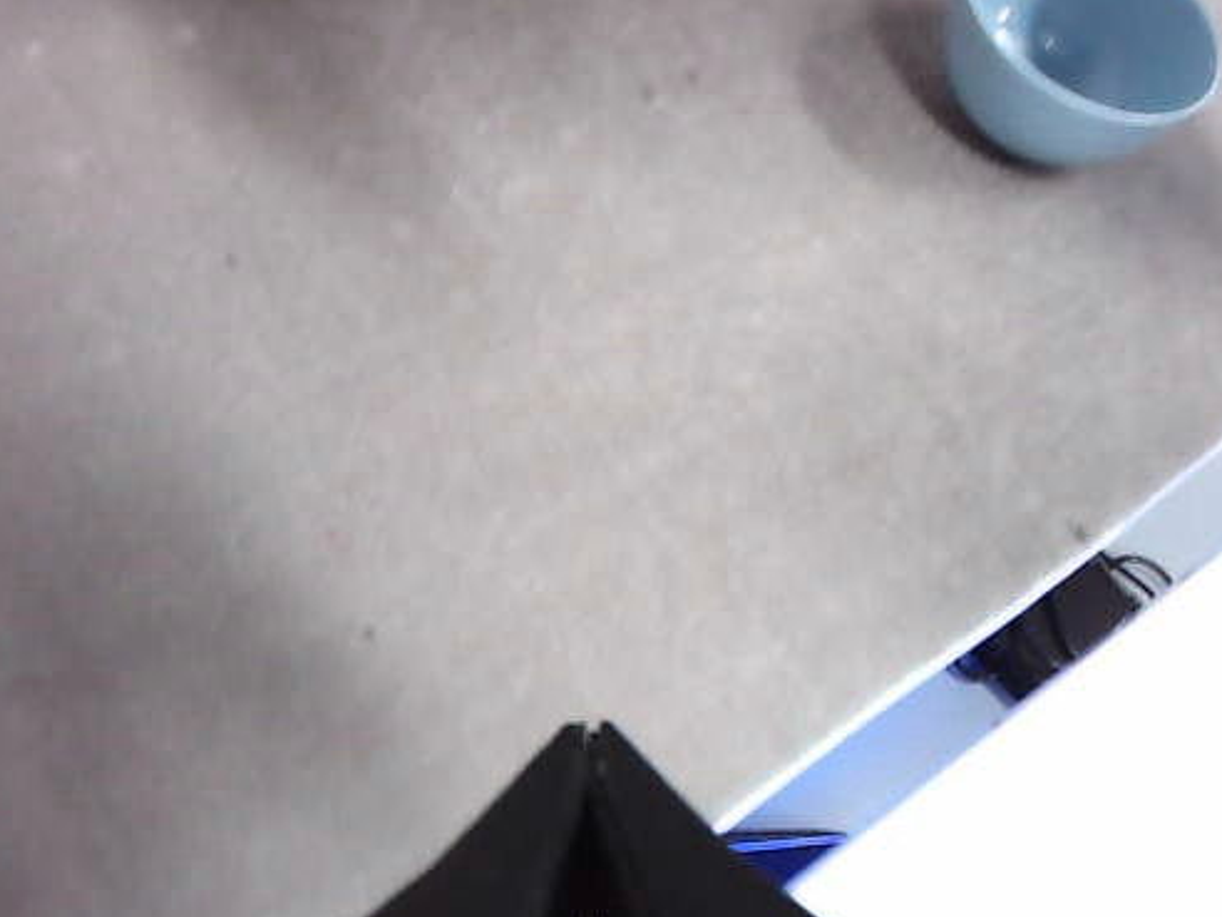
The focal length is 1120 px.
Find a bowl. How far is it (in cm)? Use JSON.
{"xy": [1084, 48], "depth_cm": 51.9}
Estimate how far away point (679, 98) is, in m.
0.479
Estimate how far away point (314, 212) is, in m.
0.416
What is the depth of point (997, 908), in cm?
37.0
